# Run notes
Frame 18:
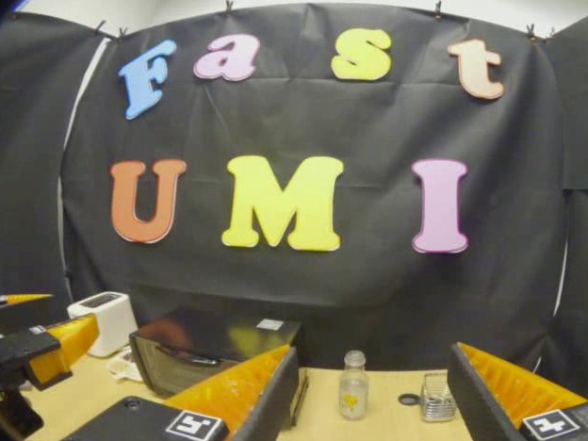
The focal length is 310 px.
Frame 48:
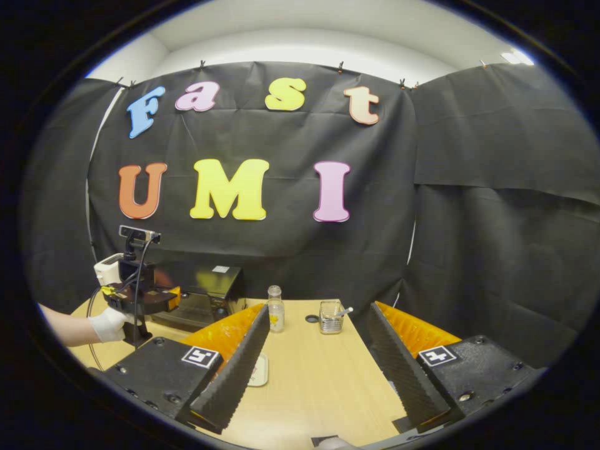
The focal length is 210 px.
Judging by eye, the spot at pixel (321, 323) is 591 millimetres from the camera.
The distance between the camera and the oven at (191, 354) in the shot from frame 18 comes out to 501 millimetres.
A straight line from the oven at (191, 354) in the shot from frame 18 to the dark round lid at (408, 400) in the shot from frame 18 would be 501 millimetres long.
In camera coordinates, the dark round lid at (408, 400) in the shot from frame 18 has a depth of 556 millimetres.
